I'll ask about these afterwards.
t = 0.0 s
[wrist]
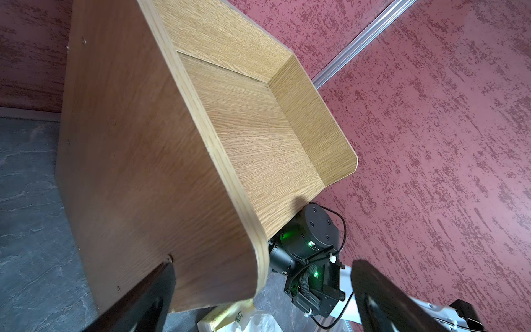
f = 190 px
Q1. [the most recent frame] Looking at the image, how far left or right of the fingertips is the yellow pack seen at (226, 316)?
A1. left by 78 mm

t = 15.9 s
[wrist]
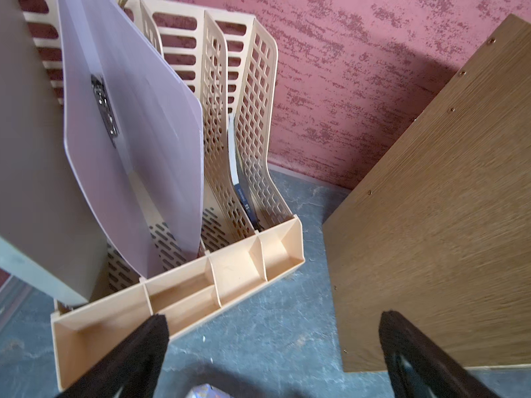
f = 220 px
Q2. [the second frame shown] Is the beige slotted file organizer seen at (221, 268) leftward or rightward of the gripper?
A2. left

